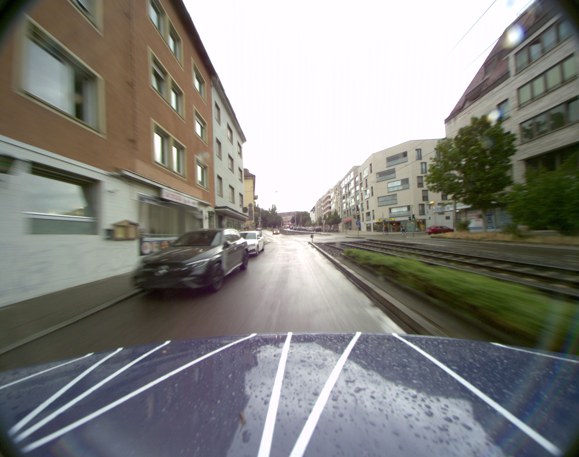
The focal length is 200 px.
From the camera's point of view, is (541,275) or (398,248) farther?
(398,248)

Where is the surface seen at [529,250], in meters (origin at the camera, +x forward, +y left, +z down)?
(11.40, -13.38, 1.12)

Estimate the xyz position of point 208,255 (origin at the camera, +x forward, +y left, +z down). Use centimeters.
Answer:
(527, 213, 63)

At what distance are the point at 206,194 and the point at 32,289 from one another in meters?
10.3

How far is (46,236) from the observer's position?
503cm

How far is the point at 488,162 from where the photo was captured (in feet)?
57.0

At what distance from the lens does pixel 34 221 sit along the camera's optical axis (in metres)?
4.81

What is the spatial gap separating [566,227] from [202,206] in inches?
898

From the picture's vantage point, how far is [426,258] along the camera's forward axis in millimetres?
10278

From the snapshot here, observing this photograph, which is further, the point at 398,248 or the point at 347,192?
the point at 347,192

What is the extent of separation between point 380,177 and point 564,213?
3771 cm

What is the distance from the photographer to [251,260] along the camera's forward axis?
36.3ft

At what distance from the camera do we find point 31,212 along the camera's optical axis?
5.04 meters

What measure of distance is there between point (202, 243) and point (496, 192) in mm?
24091

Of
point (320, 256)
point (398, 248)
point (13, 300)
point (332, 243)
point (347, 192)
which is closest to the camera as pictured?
point (13, 300)

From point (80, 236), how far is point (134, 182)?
8.55 feet

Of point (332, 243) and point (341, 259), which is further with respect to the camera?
point (332, 243)

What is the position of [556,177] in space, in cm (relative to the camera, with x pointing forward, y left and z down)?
(1210, -1585, -319)

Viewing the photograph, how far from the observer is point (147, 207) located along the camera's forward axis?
27.2 ft

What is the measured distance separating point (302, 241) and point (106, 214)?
19.8 metres

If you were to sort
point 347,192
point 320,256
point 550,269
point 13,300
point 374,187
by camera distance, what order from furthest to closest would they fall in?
point 347,192 → point 374,187 → point 320,256 → point 550,269 → point 13,300

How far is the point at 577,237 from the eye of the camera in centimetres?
1128

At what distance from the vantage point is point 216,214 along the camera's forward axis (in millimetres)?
15917
